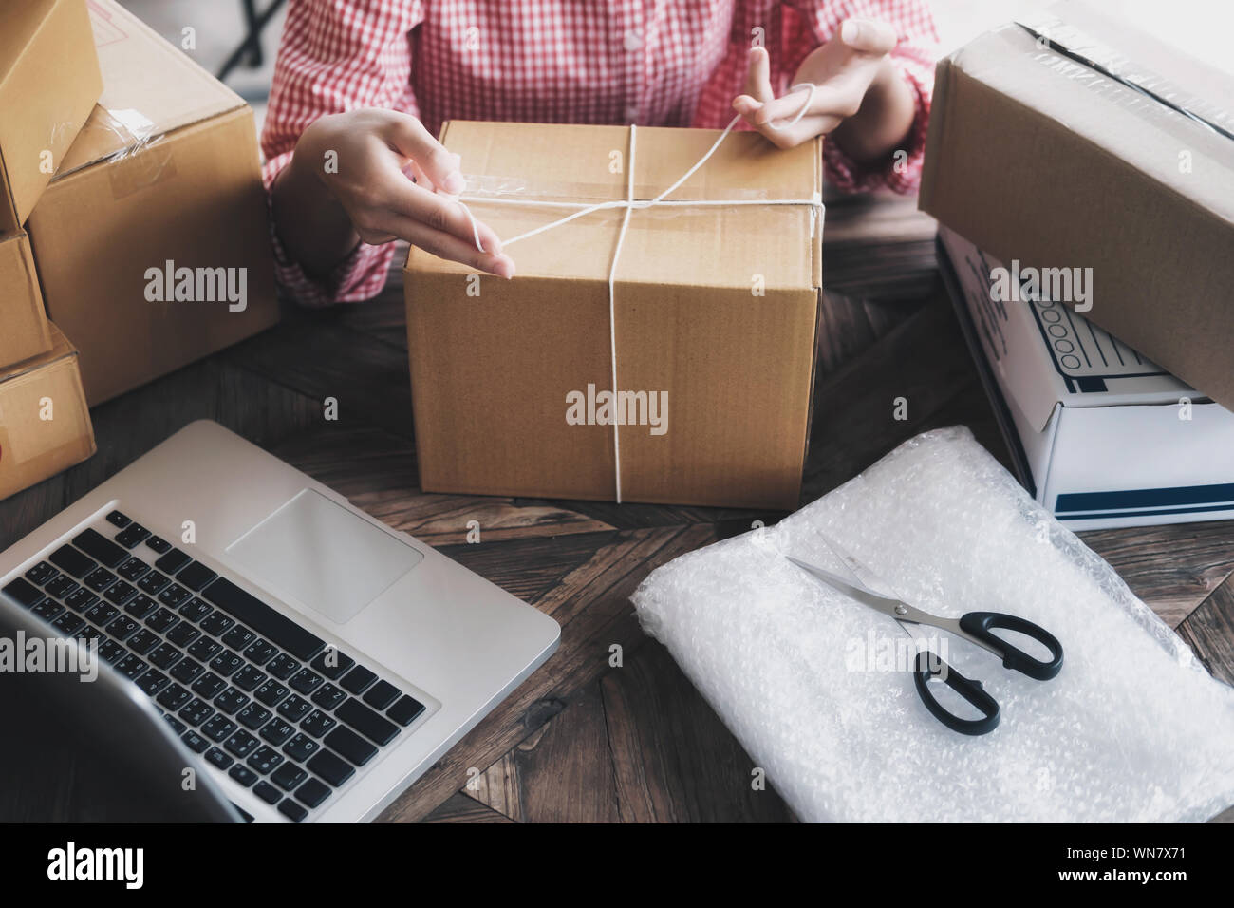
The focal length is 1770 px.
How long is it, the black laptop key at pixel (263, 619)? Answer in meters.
0.09 m
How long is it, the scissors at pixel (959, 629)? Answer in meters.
0.19 m
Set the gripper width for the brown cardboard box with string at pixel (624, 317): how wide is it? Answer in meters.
0.30 m
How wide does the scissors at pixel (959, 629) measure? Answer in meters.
0.07 m
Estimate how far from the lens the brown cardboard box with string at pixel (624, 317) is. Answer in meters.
1.26 m
